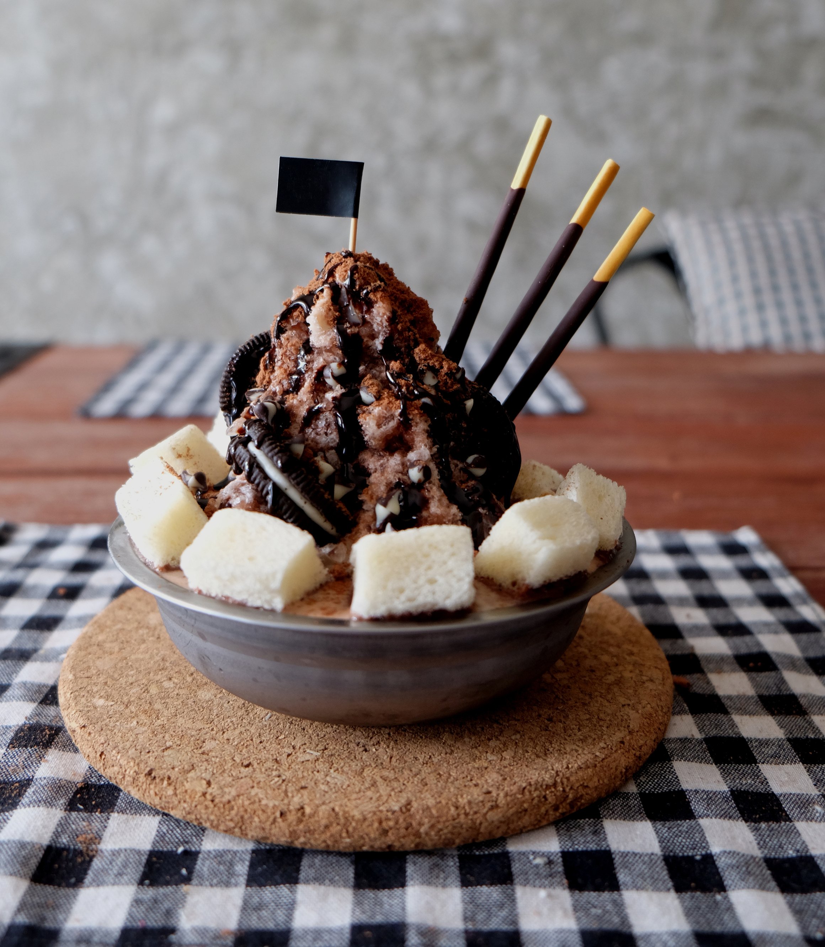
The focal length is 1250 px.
the round cork coaster @ (362, 764) len: 18.9 cm
grip width for the chocolate-coated biscuit stick @ (495, 244): 0.6 cm
d(the chocolate-coated biscuit stick @ (495, 244), the chocolate shaved ice dessert @ (361, 474)): 10.2 cm
width of the chocolate shaved ice dessert @ (361, 474) in scene: 15.9 cm
length estimate for the bread cube @ (253, 560): 4.3 cm
larger camera distance the metal bowl @ (367, 649) or the chocolate-coated biscuit stick @ (495, 244): the chocolate-coated biscuit stick
